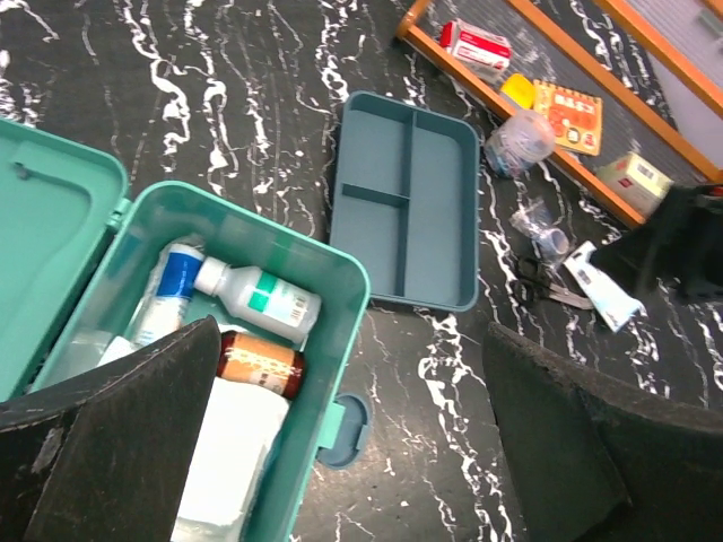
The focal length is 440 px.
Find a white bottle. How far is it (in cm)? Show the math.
Location: (254, 296)
Edge pixels: (199, 270), (314, 323)
Size in pixels = sqrt((314 - 199)^2 + (323 - 270)^2) = 127 px
Physical size ≈ 10.0 cm
Distance = focal length * physical size / size in pixels = 440 * 10.0 / 127 = 34.6 cm
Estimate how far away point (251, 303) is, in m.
0.350
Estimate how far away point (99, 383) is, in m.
0.089
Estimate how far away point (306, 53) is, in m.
0.474
